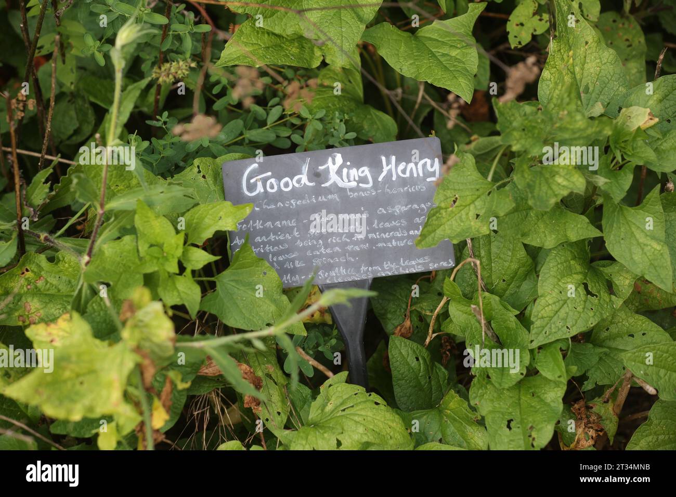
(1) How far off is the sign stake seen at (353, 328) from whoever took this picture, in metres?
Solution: The camera is separated from the sign stake seen at (353, 328) by 0.608m.
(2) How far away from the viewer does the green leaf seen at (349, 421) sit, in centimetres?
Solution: Relative to the camera, the green leaf seen at (349, 421) sits at a depth of 55.3cm.
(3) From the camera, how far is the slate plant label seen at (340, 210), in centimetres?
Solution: The distance between the lens and the slate plant label seen at (340, 210) is 61.4cm.
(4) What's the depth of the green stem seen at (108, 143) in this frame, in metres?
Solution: The camera sees the green stem seen at (108, 143) at a depth of 0.486m.
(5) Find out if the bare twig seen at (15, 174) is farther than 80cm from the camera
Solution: no
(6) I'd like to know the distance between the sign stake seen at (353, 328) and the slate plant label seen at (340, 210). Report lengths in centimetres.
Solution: In the real scene, the sign stake seen at (353, 328) and the slate plant label seen at (340, 210) are separated by 8.8cm, point to point.
